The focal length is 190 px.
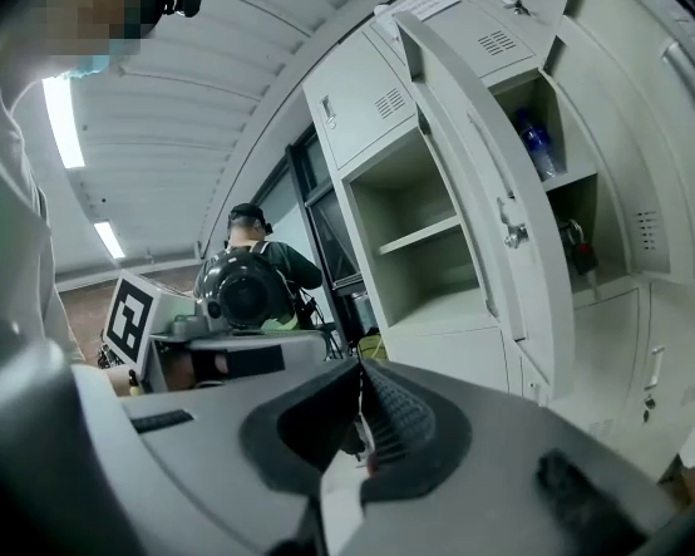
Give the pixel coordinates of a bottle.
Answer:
[533,147]

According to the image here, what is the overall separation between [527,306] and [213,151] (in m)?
2.851

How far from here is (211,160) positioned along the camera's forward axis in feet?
6.109

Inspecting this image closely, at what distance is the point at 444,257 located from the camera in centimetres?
73.5

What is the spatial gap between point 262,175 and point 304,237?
111.0cm

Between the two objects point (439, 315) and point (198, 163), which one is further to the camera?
point (198, 163)

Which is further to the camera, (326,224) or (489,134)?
(326,224)

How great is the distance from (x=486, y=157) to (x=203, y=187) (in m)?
3.353

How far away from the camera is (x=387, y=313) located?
490mm

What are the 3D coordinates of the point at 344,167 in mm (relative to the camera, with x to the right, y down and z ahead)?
(-11, -302, 473)

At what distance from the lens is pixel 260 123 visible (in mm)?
1507

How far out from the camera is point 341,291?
1.690m

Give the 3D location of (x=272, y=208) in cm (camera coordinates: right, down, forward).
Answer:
(-101.8, -92.0, 239.3)

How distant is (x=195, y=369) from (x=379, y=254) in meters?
0.470

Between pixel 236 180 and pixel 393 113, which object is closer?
pixel 393 113

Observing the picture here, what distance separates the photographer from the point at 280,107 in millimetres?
1330

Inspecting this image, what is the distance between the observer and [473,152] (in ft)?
0.540

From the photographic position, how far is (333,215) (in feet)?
5.506
